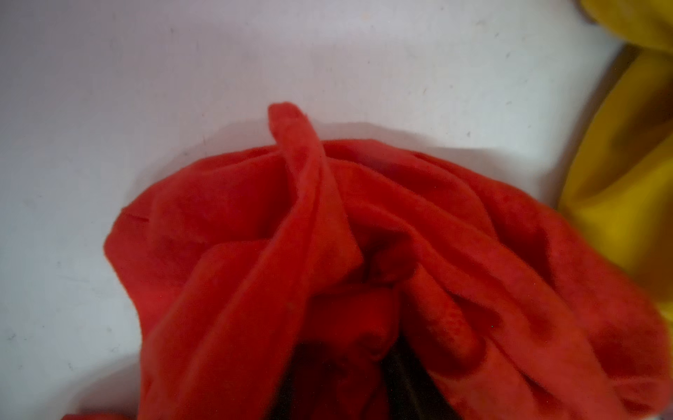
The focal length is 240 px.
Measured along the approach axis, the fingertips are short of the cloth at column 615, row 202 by 0.9 cm.
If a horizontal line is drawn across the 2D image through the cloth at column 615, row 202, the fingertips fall below it.
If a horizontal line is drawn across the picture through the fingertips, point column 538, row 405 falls below it.
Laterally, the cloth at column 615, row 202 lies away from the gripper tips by 9.4 cm to the right.
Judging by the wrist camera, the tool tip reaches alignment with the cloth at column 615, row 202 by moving up.
